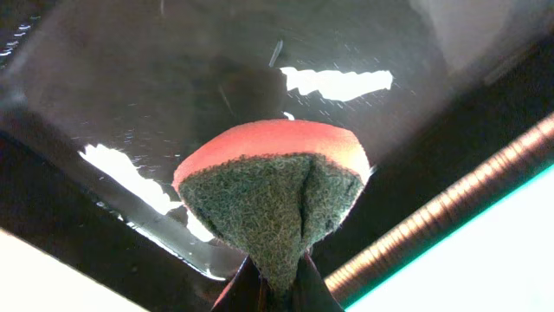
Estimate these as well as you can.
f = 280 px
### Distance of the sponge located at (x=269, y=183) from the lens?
about 0.071 meters

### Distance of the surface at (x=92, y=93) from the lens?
about 0.137 meters

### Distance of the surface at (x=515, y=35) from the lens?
about 0.144 meters

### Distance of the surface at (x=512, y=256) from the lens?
about 0.210 meters

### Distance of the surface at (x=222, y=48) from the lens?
about 0.135 meters

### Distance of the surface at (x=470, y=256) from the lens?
about 0.206 meters

